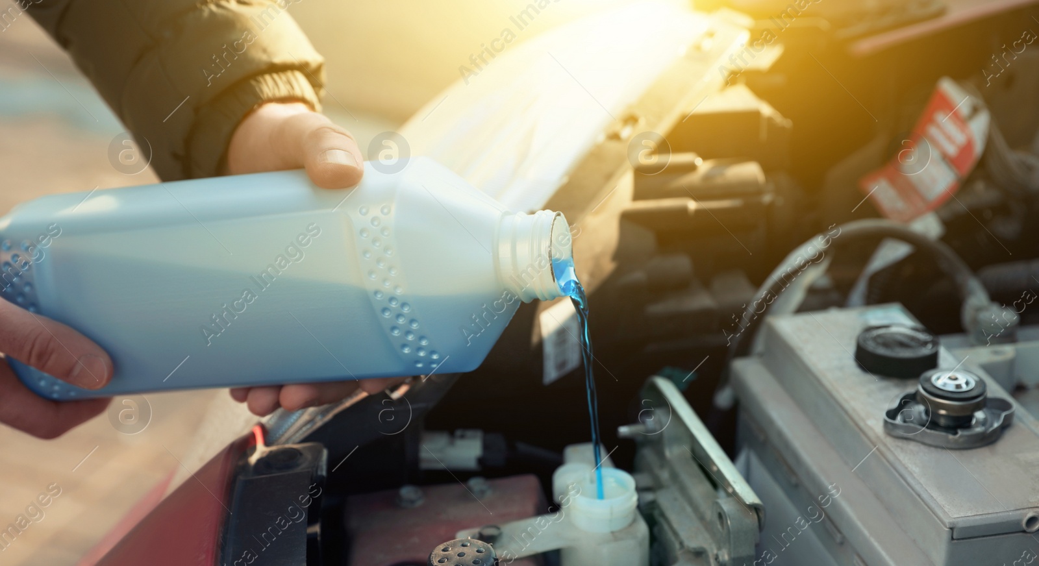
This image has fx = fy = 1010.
The length of the engine component at pixel column 950, row 411 is about 6.1 centimetres.
Measured from the camera, the engine component at pixel column 950, row 411 is 47.5 centimetres away.
